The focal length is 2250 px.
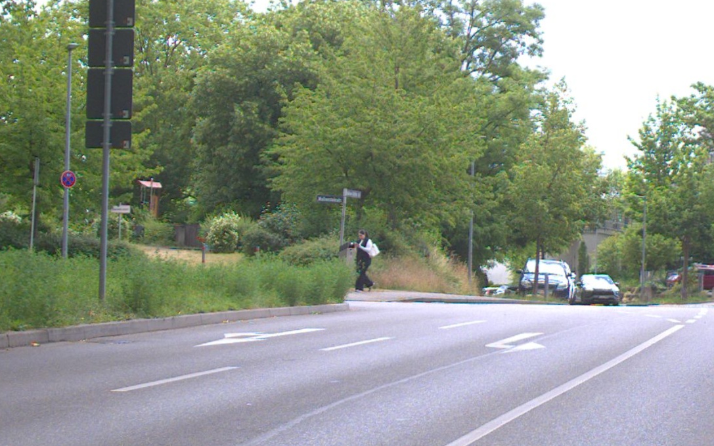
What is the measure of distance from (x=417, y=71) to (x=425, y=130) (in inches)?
300

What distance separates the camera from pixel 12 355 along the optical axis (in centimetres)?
2084

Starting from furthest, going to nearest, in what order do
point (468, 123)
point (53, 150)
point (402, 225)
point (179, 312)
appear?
1. point (468, 123)
2. point (402, 225)
3. point (53, 150)
4. point (179, 312)

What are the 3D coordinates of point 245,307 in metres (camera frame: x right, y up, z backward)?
(-1.46, -1.08, -29.41)

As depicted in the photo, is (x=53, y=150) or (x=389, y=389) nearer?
(x=389, y=389)

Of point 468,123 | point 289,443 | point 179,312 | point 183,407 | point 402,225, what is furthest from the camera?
point 468,123

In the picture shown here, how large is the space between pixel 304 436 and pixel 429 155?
5261cm

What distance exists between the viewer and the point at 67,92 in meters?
57.9

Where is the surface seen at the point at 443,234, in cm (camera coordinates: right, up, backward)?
(299, -38, -7777)

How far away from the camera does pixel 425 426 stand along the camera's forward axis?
1429 cm

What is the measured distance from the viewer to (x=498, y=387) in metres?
17.7

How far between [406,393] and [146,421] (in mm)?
2957

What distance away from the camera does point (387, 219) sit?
227 feet

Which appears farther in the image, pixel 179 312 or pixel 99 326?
pixel 179 312

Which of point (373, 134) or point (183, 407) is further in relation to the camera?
point (373, 134)

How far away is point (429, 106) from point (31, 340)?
45263mm

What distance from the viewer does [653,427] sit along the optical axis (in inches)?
570

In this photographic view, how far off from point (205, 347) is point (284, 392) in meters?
5.77

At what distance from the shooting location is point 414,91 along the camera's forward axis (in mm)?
66359

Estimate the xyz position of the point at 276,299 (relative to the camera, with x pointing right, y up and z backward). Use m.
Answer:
(-1.11, -1.06, -31.18)

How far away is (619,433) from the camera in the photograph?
14.1 metres

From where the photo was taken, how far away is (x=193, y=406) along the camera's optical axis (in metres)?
15.6

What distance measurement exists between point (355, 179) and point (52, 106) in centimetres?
1075
